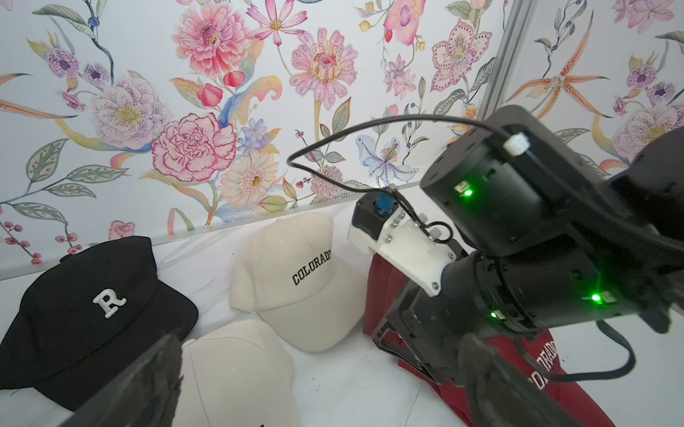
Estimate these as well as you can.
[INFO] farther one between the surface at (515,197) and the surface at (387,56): The surface at (387,56).
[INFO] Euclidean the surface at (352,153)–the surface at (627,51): 55.4 cm.
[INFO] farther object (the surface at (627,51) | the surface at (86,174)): The surface at (627,51).
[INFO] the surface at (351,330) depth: 43.4 cm.
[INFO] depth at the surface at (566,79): 64.6 cm.
